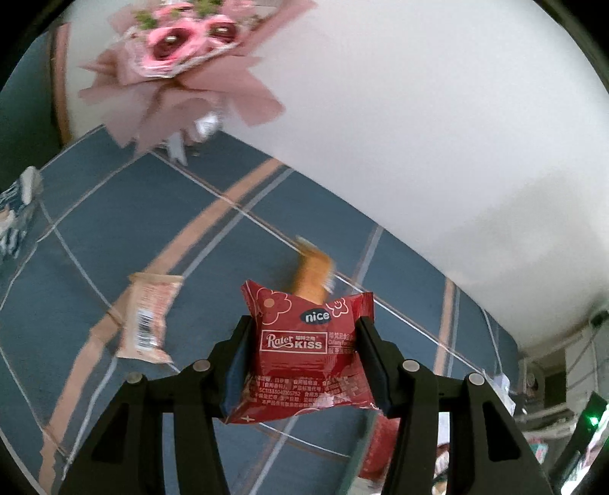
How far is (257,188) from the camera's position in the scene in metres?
0.374

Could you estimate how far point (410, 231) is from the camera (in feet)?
1.422

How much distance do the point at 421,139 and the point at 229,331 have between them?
0.385m

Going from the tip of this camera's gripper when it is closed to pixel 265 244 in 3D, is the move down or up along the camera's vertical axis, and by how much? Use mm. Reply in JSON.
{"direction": "up", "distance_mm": 56}

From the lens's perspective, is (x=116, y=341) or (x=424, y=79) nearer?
(x=116, y=341)

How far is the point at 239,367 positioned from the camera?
8.2cm

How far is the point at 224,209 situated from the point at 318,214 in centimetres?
15.5

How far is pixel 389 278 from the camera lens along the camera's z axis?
38.5cm

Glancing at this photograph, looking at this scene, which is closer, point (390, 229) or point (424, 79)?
point (424, 79)

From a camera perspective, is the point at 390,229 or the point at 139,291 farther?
the point at 390,229

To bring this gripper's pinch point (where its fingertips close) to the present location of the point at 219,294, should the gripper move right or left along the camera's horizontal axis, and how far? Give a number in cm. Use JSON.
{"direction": "left", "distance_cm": 9.9}

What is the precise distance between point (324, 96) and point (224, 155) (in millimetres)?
208

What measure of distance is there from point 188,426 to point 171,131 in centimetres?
28.9

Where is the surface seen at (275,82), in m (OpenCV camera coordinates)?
(-0.047, -0.302, 0.317)

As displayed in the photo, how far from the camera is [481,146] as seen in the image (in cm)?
25.6

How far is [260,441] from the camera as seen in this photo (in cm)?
19.9

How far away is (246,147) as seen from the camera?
1.386 ft

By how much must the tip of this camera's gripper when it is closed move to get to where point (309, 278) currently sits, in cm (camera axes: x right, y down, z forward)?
(0.8, -1.2, 14.7)

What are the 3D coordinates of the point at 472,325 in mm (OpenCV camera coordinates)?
(405, 158, 435)

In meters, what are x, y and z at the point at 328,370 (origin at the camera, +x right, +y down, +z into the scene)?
(0.012, 0.049, 0.095)

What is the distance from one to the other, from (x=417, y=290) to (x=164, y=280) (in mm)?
412

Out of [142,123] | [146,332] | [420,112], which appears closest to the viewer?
[146,332]

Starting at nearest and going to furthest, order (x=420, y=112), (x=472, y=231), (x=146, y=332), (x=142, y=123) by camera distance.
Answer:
(x=146, y=332) < (x=142, y=123) < (x=420, y=112) < (x=472, y=231)

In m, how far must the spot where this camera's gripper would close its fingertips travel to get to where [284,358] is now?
0.037

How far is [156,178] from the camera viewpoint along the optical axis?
31.2cm

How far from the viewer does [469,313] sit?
45.0 centimetres

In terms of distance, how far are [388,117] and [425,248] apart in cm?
27.9
